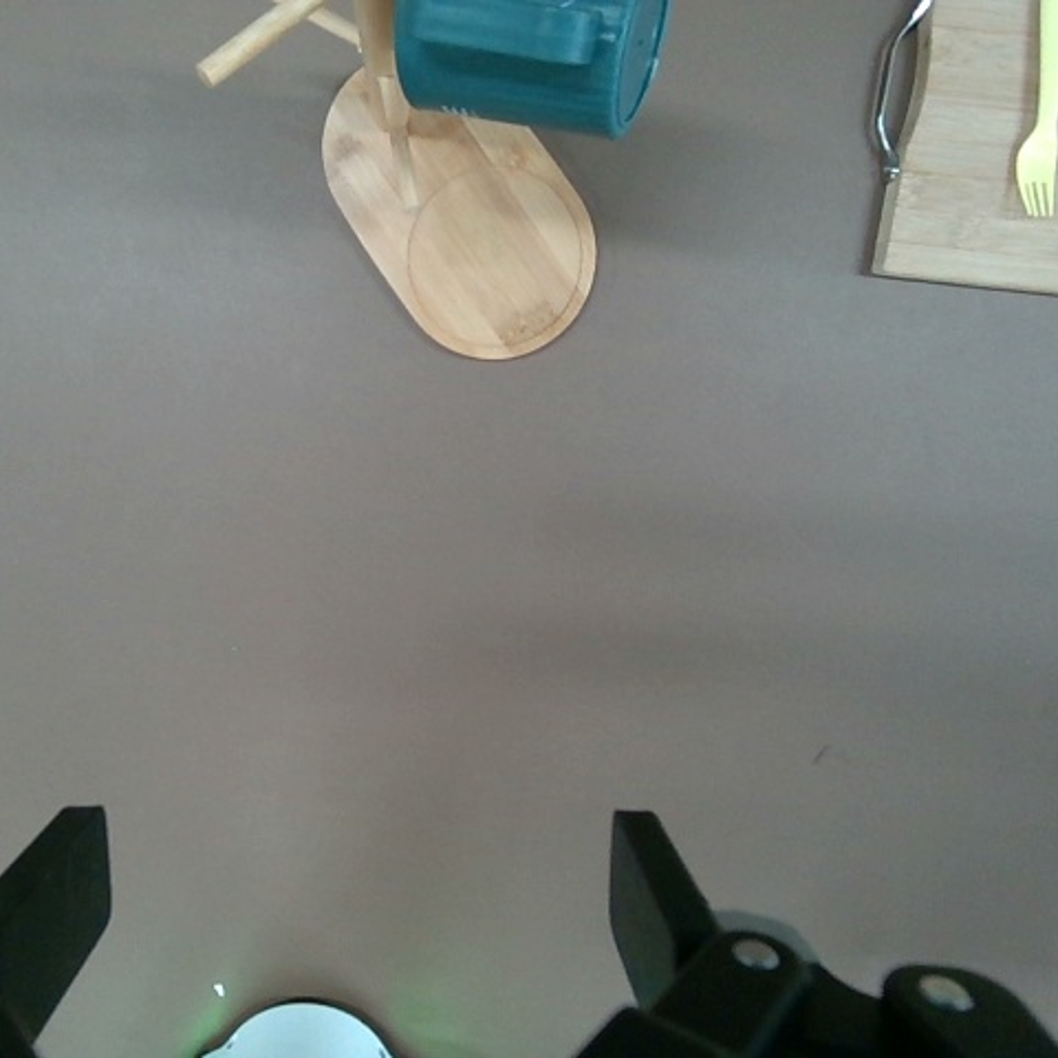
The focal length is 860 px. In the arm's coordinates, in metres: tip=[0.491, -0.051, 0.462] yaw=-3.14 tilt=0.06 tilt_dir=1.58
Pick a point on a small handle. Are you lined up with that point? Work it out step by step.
Small handle: at (530, 38)
Where the gripper would land: (398, 525)
Gap right in the image ~ 0.058 m
Gap up in the image ~ 0.222 m
Image right, in the arm's axes = (cos(yaw), sin(yaw)) = (cos(-3.14), sin(-3.14)) = (-1.000, -0.002)
Image up, in the arm's axes = (-sin(yaw), cos(yaw)) = (0.002, -1.000)
Move = gap right * image right + gap up * image up = 0.058 * (-1.000, -0.002) + 0.222 * (0.002, -1.000) = (-0.058, -0.222) m
Goal = tip + move = (0.491, -0.051) + (-0.058, -0.222) = (0.433, -0.273) m
Length of the move = sqrt((-0.058)**2 + (-0.222)**2) = 0.229 m
Lined up (within 0.02 m)? 0.229 >= 0.02, so no
